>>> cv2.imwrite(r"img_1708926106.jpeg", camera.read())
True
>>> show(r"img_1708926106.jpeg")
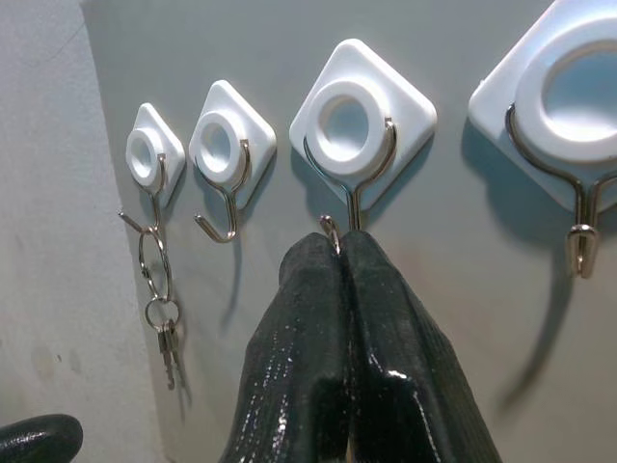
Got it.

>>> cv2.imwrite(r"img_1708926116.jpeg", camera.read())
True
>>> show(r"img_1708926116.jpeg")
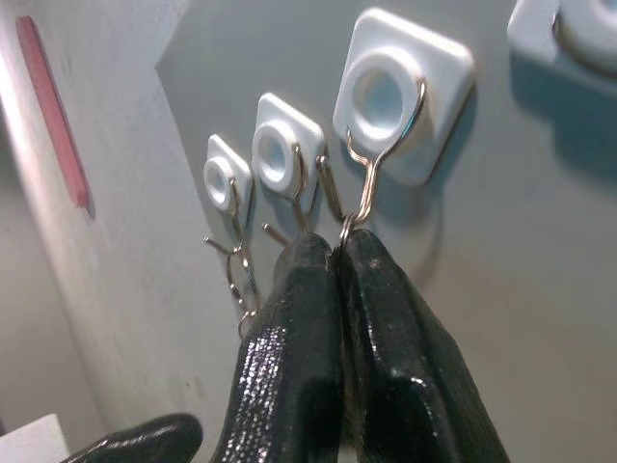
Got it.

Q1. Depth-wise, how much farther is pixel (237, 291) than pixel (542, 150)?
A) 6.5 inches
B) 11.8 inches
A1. A

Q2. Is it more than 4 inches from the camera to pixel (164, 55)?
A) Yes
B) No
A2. A

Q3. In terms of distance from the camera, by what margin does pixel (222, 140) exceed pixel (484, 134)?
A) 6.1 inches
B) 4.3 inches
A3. B

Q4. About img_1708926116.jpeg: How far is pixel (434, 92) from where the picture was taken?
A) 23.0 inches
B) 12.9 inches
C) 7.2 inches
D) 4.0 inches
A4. D

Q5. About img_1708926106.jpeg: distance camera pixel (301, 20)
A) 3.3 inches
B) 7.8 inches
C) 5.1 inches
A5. C

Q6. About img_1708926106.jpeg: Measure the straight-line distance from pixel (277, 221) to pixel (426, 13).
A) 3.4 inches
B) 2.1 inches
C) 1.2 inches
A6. A

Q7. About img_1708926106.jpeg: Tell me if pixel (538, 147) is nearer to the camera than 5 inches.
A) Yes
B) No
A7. A

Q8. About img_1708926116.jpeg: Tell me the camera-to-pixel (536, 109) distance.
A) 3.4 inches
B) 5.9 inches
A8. A

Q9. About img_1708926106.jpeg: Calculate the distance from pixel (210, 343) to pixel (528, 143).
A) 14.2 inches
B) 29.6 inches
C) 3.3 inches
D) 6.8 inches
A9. D

